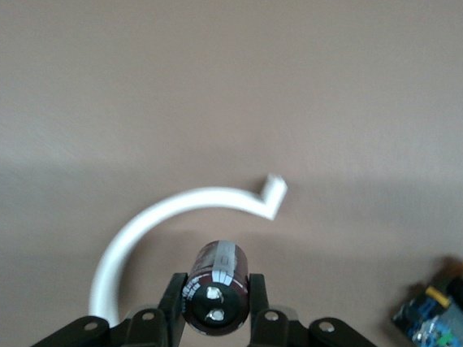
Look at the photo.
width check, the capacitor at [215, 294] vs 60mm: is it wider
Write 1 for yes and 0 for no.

0

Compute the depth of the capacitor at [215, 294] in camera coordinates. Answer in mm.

133mm.

